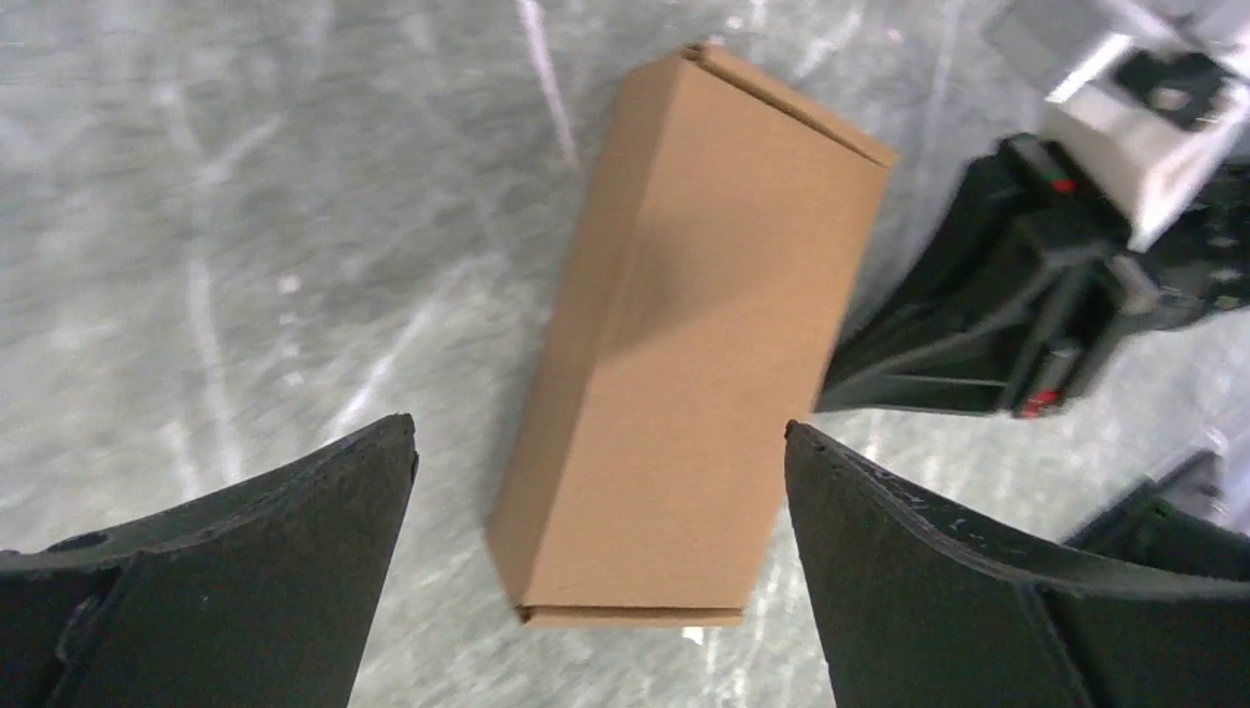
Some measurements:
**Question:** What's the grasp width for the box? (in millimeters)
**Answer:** Just about 98 millimetres.

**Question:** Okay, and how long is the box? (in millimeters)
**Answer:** Roughly 183 millimetres at its longest.

